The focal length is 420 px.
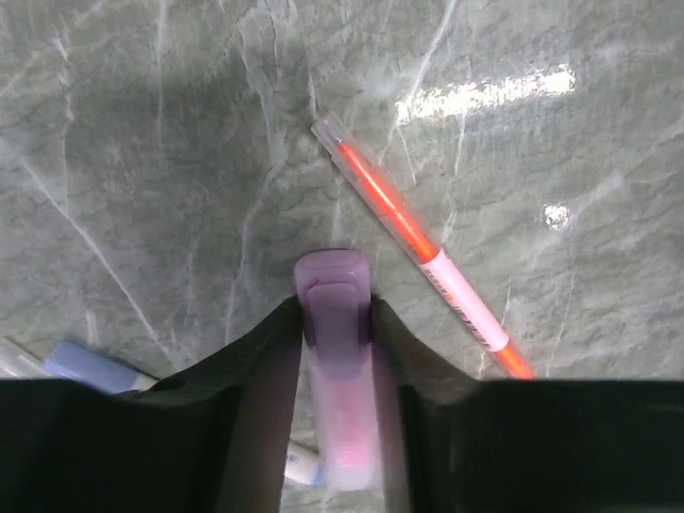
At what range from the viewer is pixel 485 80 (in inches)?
4.55

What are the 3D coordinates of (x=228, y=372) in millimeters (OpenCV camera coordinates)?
(-24, 23, 82)

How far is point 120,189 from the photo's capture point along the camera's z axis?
12.7 centimetres

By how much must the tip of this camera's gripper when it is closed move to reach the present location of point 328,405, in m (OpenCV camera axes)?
(-0.002, 0.036, 0.002)

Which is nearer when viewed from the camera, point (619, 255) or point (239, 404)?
point (239, 404)

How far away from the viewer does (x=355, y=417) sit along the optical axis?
0.508 ft

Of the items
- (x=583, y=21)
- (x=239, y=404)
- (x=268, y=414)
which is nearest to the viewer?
(x=239, y=404)

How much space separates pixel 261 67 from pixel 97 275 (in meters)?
0.089

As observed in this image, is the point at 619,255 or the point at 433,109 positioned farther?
the point at 619,255

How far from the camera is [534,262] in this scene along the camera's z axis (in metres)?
0.146

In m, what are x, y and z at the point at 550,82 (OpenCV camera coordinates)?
(0.056, -0.048, 0.116)

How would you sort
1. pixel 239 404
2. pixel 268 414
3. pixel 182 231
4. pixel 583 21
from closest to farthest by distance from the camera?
1. pixel 239 404
2. pixel 268 414
3. pixel 583 21
4. pixel 182 231

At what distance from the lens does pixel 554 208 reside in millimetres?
136

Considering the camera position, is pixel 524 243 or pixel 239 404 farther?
pixel 524 243

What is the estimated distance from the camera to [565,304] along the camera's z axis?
0.509 ft

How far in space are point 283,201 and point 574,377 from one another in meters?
0.145

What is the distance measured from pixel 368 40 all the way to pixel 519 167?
5.9 cm

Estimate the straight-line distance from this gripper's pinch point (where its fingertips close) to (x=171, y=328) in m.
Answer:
0.061

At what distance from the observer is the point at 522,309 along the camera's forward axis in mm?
155

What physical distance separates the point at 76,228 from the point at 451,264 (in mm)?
121

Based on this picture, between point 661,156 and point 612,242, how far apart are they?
3.0 cm

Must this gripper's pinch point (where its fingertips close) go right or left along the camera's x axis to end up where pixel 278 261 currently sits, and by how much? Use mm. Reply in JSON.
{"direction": "left", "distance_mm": 19}

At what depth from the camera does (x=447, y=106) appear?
0.389 ft

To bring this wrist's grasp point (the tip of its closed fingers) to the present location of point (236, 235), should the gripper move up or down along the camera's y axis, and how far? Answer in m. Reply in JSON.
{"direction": "up", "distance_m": 0.025}

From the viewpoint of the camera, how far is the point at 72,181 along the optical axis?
0.125m

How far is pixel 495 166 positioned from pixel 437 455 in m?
0.102

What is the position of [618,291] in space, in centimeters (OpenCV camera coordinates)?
(9.9, 1.4, 15.3)
